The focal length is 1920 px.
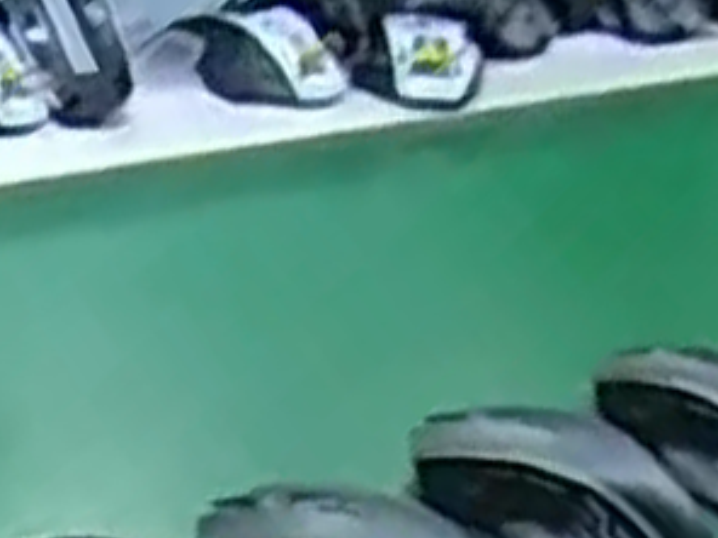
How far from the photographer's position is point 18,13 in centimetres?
110.8

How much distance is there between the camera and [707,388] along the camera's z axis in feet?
2.586

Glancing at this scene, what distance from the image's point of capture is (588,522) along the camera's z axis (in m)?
0.708

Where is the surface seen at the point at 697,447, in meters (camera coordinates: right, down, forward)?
(0.139, 0.074, 0.798)

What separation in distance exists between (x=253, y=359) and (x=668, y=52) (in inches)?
17.24

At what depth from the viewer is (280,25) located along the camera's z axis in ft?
3.854

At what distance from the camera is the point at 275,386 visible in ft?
5.242

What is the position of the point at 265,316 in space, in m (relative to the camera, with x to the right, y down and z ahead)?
(-0.075, 0.038, 1.541)

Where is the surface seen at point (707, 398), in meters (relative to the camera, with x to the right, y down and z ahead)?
(0.141, 0.053, 0.788)

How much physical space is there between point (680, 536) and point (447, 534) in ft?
0.346

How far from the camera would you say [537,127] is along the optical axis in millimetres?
1244

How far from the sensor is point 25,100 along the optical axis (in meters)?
1.039

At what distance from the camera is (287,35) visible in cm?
117.0

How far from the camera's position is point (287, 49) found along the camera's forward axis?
1.161 m
